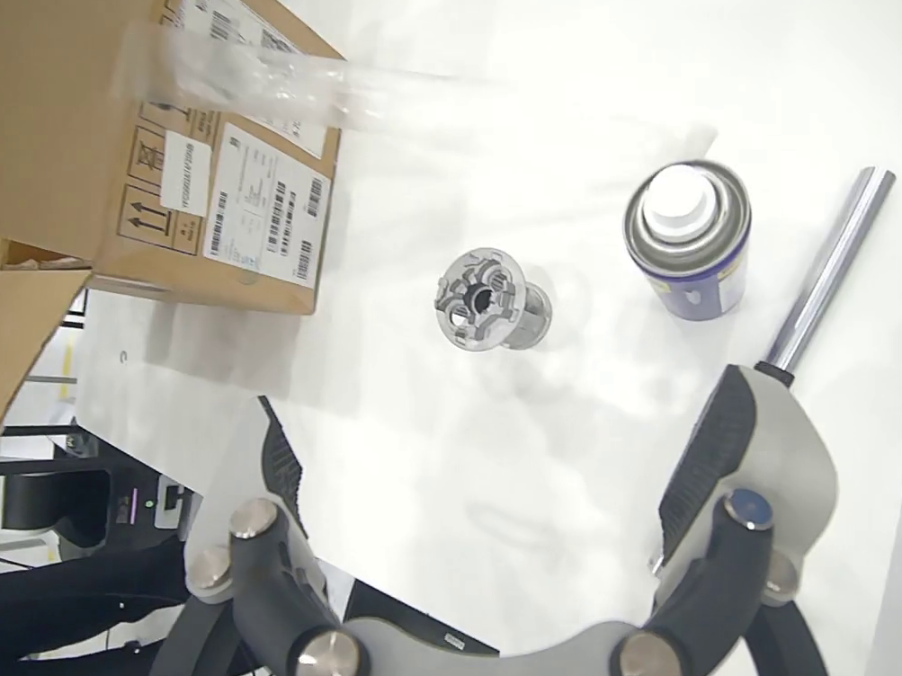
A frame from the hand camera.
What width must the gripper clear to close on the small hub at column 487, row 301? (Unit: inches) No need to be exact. ~3 in.
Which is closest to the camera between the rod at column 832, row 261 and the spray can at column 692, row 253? The spray can.
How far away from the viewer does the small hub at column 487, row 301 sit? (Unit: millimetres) ~240 mm.
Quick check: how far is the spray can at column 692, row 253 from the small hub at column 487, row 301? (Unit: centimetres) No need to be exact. ~12 cm.
